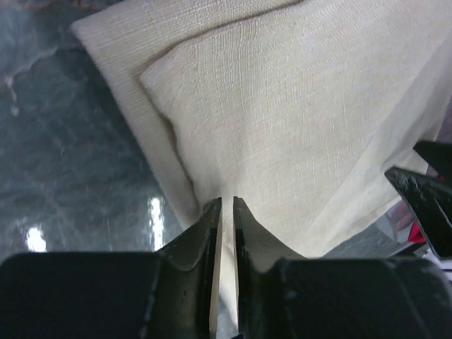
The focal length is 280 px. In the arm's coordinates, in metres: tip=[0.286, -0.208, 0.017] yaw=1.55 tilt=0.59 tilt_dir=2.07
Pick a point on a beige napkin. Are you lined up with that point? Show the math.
Beige napkin: at (292, 104)
Going straight down, the gripper lands at: (219, 196)
Gap right in the image ≈ 0.045 m
Gap up in the image ≈ 0.045 m
Image right, in the arm's axes = (cos(yaw), sin(yaw)) = (cos(1.55), sin(1.55)) = (0.021, 1.000)
Image up, in the arm's axes = (-sin(yaw), cos(yaw)) = (-1.000, 0.021)
Move = gap right × image right + gap up × image up = 0.045 × (0.021, 1.000) + 0.045 × (-1.000, 0.021) = (-0.044, 0.046) m
New position = tip + move = (0.286, -0.208) + (-0.044, 0.046) = (0.242, -0.162) m
Length of the move = √((-0.044)² + 0.046²) = 0.064 m
Lined up (within 0.02 m)? 0.064 ≥ 0.02, so no
